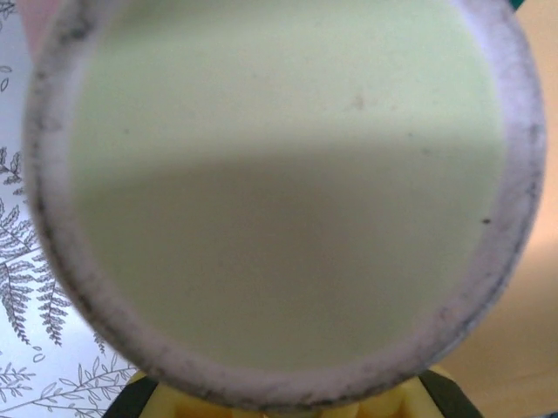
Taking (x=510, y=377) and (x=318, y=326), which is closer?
(x=318, y=326)

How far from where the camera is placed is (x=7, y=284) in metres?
0.137

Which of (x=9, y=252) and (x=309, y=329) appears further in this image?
(x=9, y=252)

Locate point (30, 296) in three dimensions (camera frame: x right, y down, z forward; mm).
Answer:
(-104, 36, 139)

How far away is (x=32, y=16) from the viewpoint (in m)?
0.123

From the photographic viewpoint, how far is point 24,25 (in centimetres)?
12.4

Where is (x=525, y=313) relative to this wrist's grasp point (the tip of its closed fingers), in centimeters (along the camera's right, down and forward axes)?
(11.7, 1.7, 7.0)

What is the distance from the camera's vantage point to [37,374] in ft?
0.475

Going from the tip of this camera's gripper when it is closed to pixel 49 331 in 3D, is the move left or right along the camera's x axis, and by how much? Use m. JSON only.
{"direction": "left", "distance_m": 0.100}

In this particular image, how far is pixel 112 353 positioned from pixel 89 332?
1.4cm

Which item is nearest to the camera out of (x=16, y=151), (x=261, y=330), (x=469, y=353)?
(x=261, y=330)

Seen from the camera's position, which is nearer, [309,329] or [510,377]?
[309,329]

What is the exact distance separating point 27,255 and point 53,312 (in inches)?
1.02

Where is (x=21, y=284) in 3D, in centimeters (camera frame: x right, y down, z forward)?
(-10.7, 3.1, 13.8)

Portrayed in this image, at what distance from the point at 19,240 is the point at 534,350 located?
0.789 feet

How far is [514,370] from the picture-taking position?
16.8 centimetres

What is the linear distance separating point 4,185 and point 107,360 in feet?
0.275

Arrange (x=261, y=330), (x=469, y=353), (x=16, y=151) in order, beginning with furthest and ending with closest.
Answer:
(x=469, y=353), (x=16, y=151), (x=261, y=330)

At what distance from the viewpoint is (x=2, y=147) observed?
0.424ft

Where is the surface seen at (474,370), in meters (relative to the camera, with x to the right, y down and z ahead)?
(0.095, 0.079, 0.165)

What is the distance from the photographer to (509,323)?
163 mm

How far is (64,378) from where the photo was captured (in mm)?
146

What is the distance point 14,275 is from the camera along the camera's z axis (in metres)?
0.137

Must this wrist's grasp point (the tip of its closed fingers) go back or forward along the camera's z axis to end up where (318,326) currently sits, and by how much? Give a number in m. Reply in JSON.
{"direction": "back", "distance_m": 0.057}

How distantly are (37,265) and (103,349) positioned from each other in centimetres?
4.5

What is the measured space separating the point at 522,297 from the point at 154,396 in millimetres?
174

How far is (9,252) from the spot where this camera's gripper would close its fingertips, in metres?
0.121
